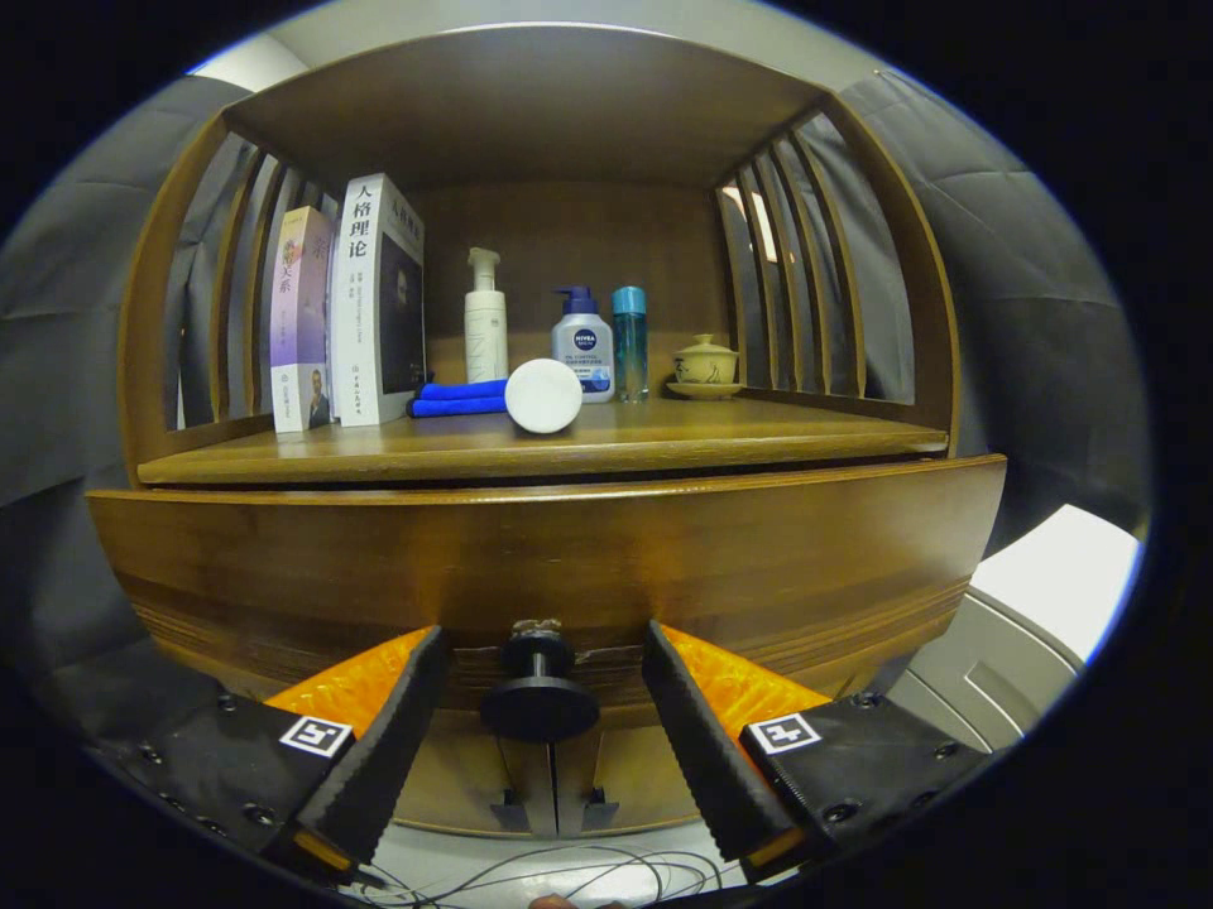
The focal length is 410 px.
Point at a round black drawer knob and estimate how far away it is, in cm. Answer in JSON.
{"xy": [537, 693], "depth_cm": 10.9}
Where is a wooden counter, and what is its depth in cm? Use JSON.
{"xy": [744, 445], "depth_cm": 15.4}
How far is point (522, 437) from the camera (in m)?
0.190
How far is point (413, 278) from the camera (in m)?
0.386
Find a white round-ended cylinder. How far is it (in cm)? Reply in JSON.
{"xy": [543, 397], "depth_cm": 19.1}
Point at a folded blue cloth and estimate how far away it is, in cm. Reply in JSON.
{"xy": [458, 394], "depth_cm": 34.2}
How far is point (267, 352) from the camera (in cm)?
30.1
